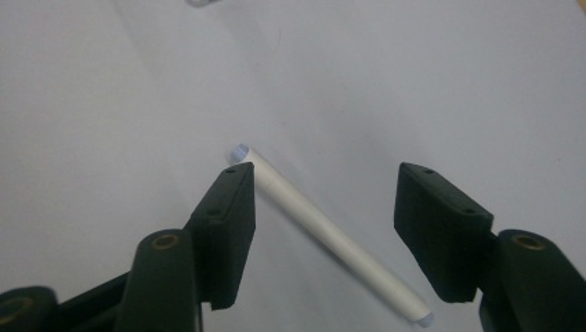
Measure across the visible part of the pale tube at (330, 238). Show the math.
Actual size ≈ 1.2 cm
Edges: (325, 245), (339, 228)
Size in the image = √((339 − 325)² + (245 − 228)²) = 22 px
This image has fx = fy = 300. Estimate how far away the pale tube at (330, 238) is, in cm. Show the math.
Depth = focal length × actual size ÷ size in the image = 300 × 1.2 ÷ 22 = 16.4 cm
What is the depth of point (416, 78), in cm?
20.8
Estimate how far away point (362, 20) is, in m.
0.21
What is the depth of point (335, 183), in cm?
18.4
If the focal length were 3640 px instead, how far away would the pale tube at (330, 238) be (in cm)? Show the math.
Depth = focal length × actual size ÷ size in the image = 3640 × 1.2 ÷ 22 = 198.5 cm
